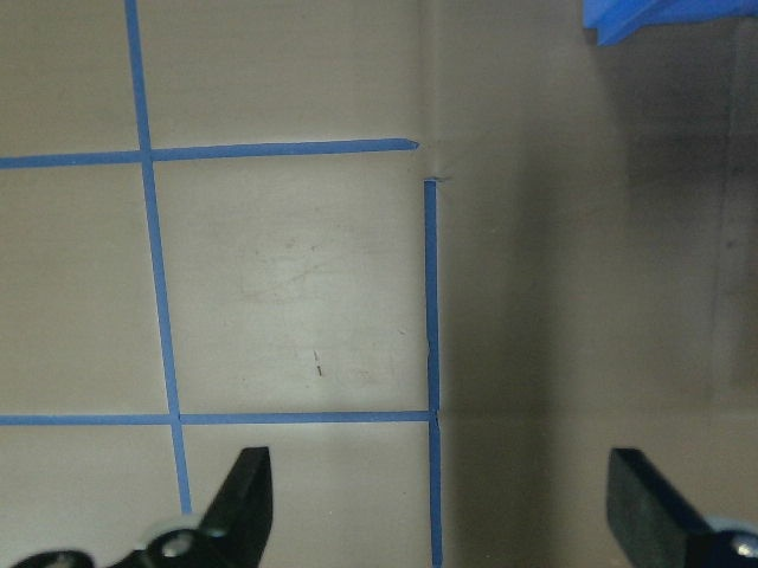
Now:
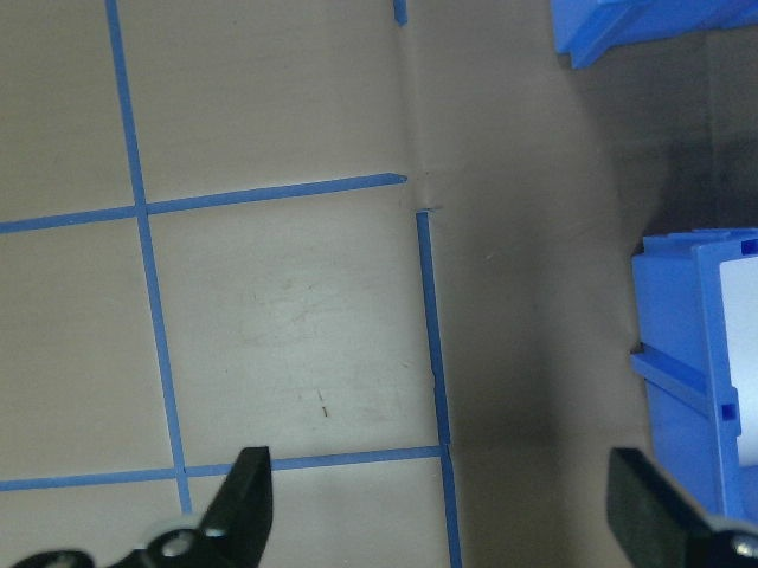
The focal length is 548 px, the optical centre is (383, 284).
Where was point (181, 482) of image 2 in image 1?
[176, 428]
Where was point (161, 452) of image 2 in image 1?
[157, 399]
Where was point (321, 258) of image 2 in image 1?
[326, 219]
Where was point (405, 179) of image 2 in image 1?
[416, 145]
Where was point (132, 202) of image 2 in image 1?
[136, 147]
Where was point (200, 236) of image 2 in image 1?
[205, 187]
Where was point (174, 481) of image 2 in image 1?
[169, 427]
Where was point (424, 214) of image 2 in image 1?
[432, 183]
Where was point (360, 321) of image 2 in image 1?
[361, 285]
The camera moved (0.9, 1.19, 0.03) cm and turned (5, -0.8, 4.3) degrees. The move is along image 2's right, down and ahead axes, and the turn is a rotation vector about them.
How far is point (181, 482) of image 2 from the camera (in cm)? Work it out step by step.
In image 1: (176, 428)
Lens distortion: small
Without the rotation = (176, 428) rotated by (-5, 0.8, -4.3) degrees = (192, 495)
Parallax in y = 495 - 482 = 13 px
Pixels from centre = 495 - 284 = 211 px
Depth = (focal length × move down - pixels from centre × move ahead) / parallax = (548 × 1.19 - 211 × 0.03) / 13 = (652.12 - 6.33) / 13 = 645.79 / 13 = 49.7 cm
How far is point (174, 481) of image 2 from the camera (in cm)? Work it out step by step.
In image 1: (169, 427)
Lens distortion: small
Without the rotation = (169, 427) rotated by (-5, 0.8, -4.3) degrees = (185, 494)
Parallax in y = 494 - 481 = 13 px
Pixels from centre = 494 - 284 = 210 px
Depth = (focal length × move down - pixels from centre × move ahead) / parallax = (548 × 1.19 - 210 × 0.03) / 13 = (652.12 - 6.3) / 13 = 645.82 / 13 = 49.7 cm
